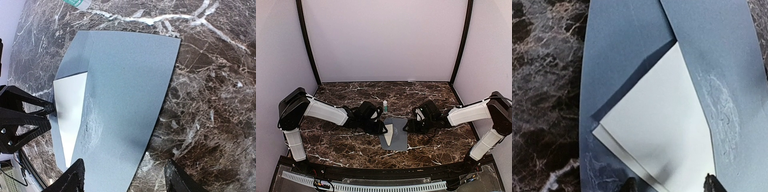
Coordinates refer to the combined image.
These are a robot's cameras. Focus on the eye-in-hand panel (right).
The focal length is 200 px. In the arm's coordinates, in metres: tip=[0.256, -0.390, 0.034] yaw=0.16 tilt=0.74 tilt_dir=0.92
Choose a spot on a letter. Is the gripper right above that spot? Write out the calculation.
Letter: at (666, 118)
Spot straight below the gripper: (659, 177)
Error right in the image ≈ 0.004 m
Error up in the image ≈ 0.033 m
Image right, in the arm's axes = (cos(yaw), sin(yaw)) = (cos(0.16), sin(0.16)) = (0.987, 0.159)
Image up, in the arm's axes = (-sin(yaw), cos(yaw)) = (-0.159, 0.987)
Move = error right × image right + error up × image up = 0.004 × (0.987, 0.159) + 0.033 × (-0.159, 0.987) = (-0.001, 0.033) m
Goal = tip + move = (0.256, -0.390) + (-0.001, 0.033) = (0.255, -0.357) m
Length of the move = √((-0.001)² + 0.033²) = 0.033 m
Lined up (within 0.02 m)? 0.033 ≥ 0.02, so no
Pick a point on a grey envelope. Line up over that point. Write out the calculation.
Grey envelope: at (708, 17)
Spot straight below the gripper: (659, 177)
Error right in the image ≈ 0.040 m
Error up in the image ≈ 0.096 m
Image right, in the arm's axes = (cos(yaw), sin(yaw)) = (cos(0.16), sin(0.16)) = (0.987, 0.159)
Image up, in the arm's axes = (-sin(yaw), cos(yaw)) = (-0.159, 0.987)
Move = error right × image right + error up × image up = 0.040 × (0.987, 0.159) + 0.096 × (-0.159, 0.987) = (0.024, 0.101) m
Goal = tip + move = (0.256, -0.390) + (0.024, 0.101) = (0.280, -0.289) m
Length of the move = √(0.024² + 0.101²) = 0.104 m
Lined up before moving (within 0.02 m)? 0.104 ≥ 0.02, so no
